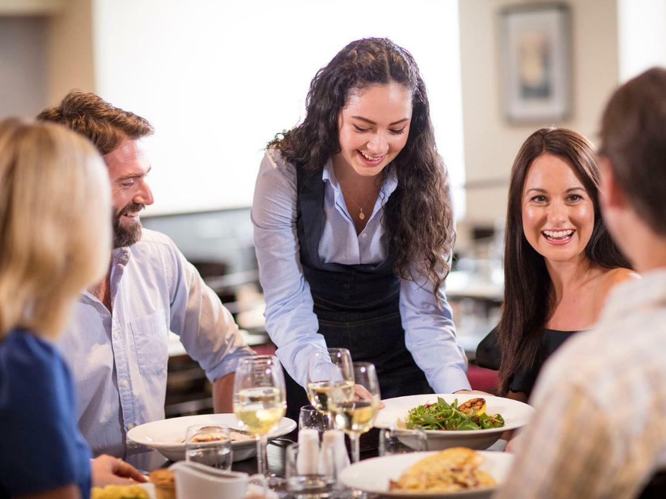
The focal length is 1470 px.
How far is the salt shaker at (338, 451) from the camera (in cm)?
203.5
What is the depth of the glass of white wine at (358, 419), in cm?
205.7
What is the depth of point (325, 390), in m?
2.085
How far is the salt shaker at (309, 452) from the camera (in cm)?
203.0
